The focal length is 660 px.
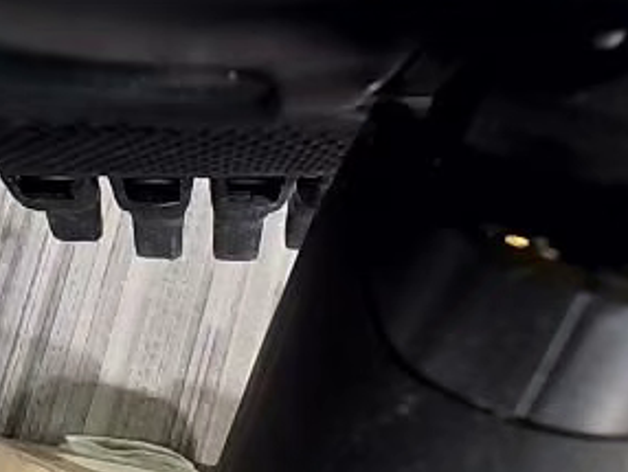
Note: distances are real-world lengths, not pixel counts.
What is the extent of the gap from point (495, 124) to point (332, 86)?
1.9 centimetres

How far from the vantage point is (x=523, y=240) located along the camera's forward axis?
7.3cm

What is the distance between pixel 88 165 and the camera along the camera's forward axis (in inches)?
4.29

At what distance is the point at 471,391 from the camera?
73 millimetres

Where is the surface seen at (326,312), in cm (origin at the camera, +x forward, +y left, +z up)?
(8.0, -0.1, -0.9)

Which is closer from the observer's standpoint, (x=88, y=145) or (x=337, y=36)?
(x=337, y=36)

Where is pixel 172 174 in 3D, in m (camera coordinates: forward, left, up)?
(0.117, 0.025, 0.011)

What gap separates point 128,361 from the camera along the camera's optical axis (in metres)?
0.636

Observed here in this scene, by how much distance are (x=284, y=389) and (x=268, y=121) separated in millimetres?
34

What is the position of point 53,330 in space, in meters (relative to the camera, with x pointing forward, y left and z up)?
(0.579, 0.239, -0.087)

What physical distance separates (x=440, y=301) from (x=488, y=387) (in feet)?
0.035

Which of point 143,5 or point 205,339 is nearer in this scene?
point 143,5

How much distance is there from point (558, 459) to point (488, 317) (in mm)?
19

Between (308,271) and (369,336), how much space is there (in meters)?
0.012

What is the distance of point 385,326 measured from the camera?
0.244 feet

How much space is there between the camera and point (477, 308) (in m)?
0.071

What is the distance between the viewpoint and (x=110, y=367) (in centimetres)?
62.2

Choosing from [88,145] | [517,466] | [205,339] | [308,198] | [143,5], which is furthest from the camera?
[205,339]

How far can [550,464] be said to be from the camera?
0.075 metres

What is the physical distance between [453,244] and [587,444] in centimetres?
2.7

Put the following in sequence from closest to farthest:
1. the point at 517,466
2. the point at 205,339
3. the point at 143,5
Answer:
1. the point at 143,5
2. the point at 517,466
3. the point at 205,339

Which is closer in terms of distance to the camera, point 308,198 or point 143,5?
point 143,5

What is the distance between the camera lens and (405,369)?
7.4cm
